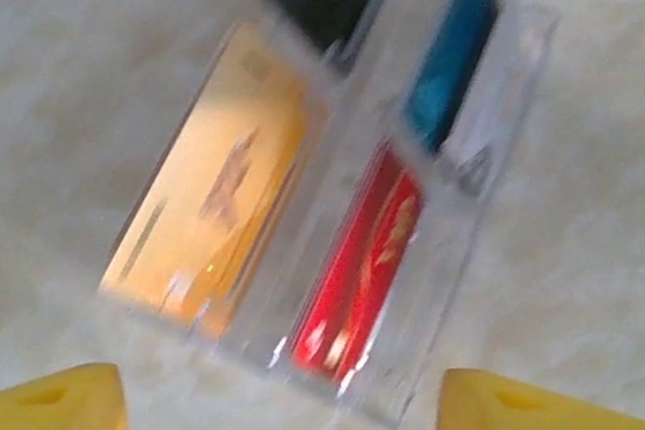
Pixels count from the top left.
Which way should the camera pan to bring the pale gold credit card seen at [194, 235] to the middle of the frame: left or right? Left.
Cutting the print down the middle and keeping only the left piece, would you still have most of the pale gold credit card seen at [194, 235]? Yes.
